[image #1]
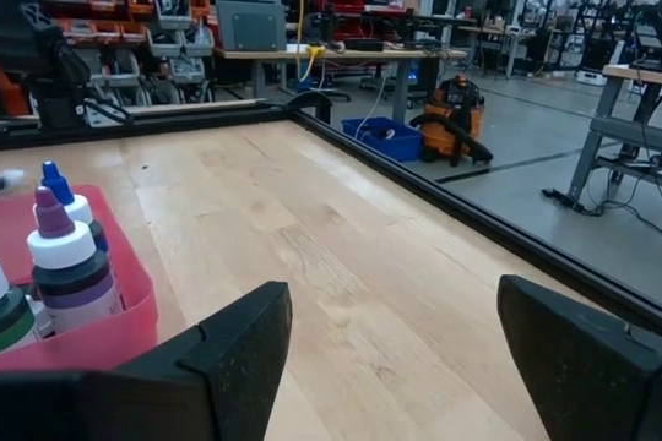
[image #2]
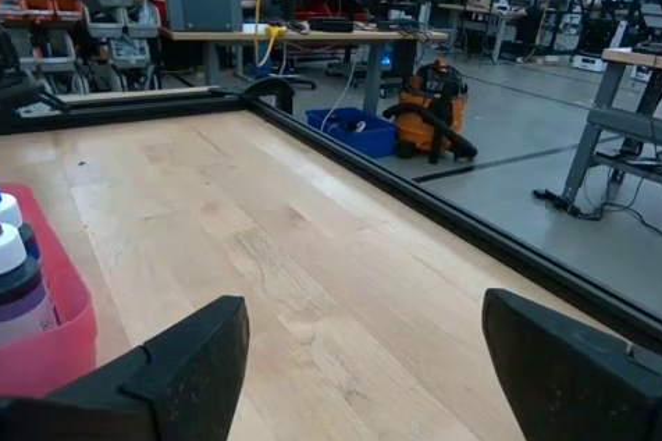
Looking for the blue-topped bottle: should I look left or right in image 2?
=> Left.
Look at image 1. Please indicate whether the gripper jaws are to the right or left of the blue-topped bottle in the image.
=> Right.
